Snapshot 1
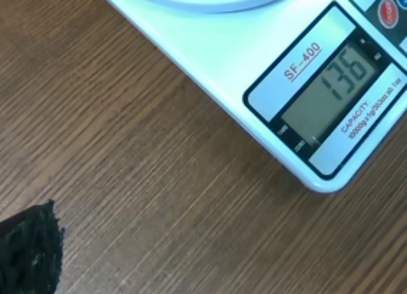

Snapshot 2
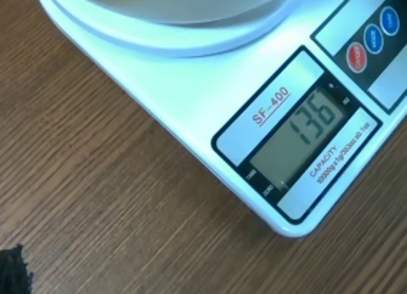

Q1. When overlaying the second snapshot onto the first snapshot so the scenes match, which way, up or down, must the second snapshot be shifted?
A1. up

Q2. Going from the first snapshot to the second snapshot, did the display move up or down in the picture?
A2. down

